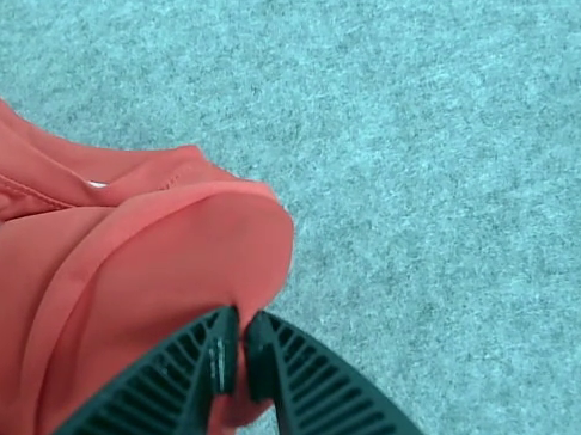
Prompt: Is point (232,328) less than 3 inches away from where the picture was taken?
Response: no

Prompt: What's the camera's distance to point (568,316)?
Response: about 8.3 inches

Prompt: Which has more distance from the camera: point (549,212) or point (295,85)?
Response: point (295,85)

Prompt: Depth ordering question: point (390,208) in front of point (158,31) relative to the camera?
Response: yes

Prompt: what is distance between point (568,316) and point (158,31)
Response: about 9.5 inches

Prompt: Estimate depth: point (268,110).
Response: about 10.3 inches

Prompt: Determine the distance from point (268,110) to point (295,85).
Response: about 0.8 inches

